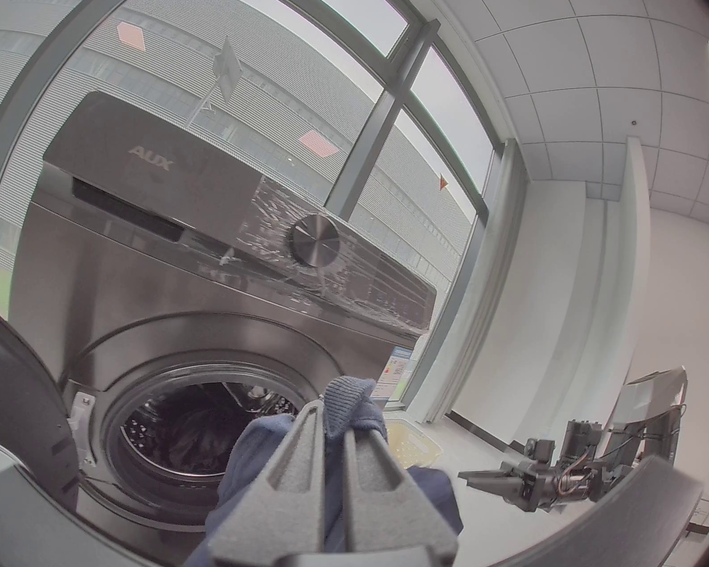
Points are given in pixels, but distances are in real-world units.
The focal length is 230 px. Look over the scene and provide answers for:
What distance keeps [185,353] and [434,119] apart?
6.055ft

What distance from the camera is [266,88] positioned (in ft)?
2.621

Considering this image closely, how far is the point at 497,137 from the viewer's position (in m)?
2.067

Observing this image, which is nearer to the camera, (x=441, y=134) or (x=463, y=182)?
(x=441, y=134)

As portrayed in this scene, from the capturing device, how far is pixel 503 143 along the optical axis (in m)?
2.084

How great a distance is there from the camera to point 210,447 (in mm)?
354

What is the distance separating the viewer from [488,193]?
209.1 cm

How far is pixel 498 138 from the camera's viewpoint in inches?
81.90

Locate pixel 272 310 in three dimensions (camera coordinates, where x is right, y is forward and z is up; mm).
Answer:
(-91, 248, -30)

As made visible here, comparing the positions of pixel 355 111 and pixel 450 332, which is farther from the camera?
pixel 450 332

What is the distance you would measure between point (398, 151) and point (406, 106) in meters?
0.304

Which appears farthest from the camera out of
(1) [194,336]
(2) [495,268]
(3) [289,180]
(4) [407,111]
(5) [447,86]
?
(2) [495,268]

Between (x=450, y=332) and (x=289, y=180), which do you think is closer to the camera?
(x=289, y=180)

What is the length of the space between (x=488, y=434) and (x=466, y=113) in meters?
3.041

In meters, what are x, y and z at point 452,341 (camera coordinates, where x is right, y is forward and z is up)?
(0.817, 1.836, -0.476)

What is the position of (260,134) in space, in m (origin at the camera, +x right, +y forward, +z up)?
(-0.397, 0.855, 0.660)

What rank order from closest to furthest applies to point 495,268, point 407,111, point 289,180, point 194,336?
point 194,336 → point 289,180 → point 407,111 → point 495,268

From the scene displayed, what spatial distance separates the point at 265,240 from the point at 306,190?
0.938 meters

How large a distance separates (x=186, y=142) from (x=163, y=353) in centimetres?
21.4

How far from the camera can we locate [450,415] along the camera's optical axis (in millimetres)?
2239

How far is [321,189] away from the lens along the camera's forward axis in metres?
1.102

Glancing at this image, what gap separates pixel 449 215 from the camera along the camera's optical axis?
1811 mm

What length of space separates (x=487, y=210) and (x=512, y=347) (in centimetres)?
138.0
